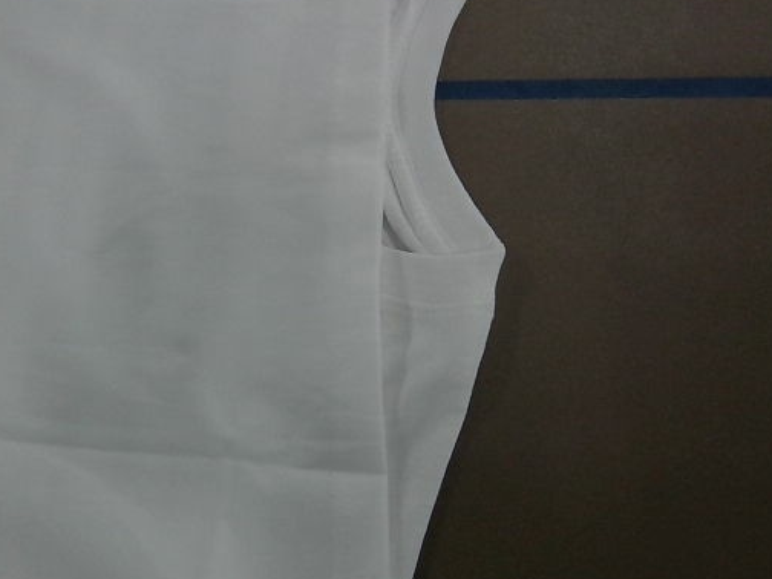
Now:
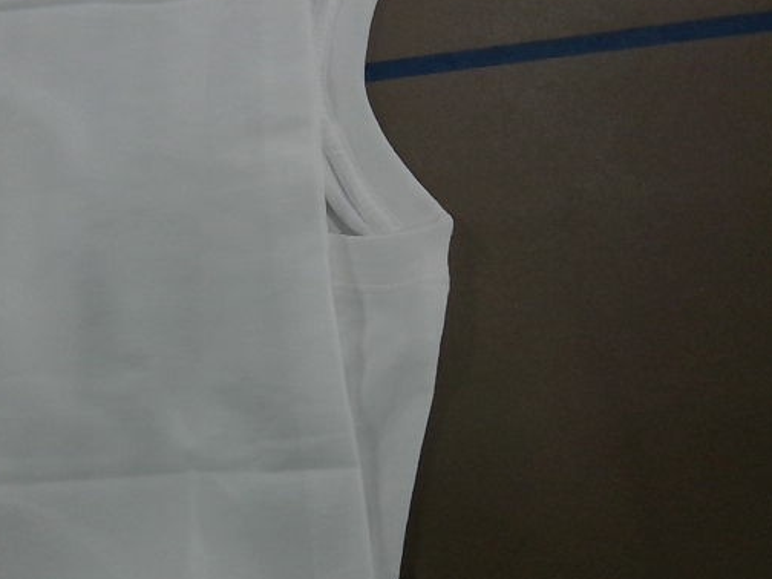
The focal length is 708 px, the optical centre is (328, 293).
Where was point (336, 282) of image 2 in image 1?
[384, 295]
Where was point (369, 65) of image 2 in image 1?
[441, 83]
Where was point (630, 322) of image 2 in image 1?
[666, 370]
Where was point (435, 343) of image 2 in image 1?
[474, 367]
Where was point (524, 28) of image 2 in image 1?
[598, 64]
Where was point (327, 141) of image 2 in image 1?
[390, 155]
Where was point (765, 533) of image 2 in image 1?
out of view
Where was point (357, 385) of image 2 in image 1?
[393, 397]
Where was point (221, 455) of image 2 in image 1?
[256, 447]
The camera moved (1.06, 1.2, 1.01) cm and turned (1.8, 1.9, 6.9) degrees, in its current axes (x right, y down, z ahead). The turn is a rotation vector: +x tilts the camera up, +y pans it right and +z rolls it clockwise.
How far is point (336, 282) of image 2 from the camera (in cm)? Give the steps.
Same point in image 1: (384, 295)
Lens distortion: small
With the camera's turn undone = (384, 295) rotated by (-1.8, -1.9, -6.9) degrees = (362, 312)
Shift in y = 312 - 282 = 30 px
Pixels from centre = 312 - 293 = 19 px
Depth = (focal length × move down - pixels from centre × move ahead) / shift = (708 × 1.2 - 19 × 1.01) / 30 = (849.6 - 19.19) / 30 = 830.41 / 30 = 27.7 cm
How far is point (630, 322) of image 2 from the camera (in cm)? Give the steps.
Same point in image 1: (666, 370)
Lens distortion: small
With the camera's turn undone = (666, 370) rotated by (-1.8, -1.9, -6.9) degrees = (647, 352)
Shift in y = 352 - 322 = 30 px
Pixels from centre = 352 - 293 = 59 px
Depth = (focal length × move down - pixels from centre × move ahead) / shift = (708 × 1.2 - 59 × 1.01) / 30 = (849.6 - 59.59) / 30 = 790.01 / 30 = 26.3 cm
